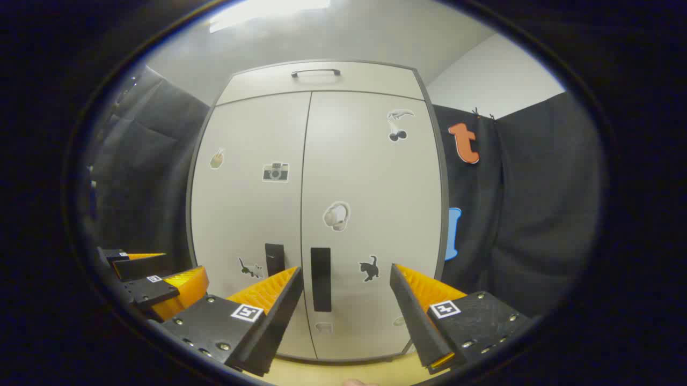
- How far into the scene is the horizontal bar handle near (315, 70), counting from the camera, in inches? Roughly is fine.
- Maybe 12 in.
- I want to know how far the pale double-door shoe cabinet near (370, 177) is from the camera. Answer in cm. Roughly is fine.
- Roughly 27 cm from the viewpoint.
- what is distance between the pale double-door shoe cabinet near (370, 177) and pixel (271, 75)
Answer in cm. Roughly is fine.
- The distance is about 39 cm.
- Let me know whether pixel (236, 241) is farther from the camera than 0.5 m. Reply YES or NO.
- NO
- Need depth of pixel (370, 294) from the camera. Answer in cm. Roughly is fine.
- Somewhere near 25 cm.
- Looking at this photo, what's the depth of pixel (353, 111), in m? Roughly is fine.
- It's 0.29 m away.
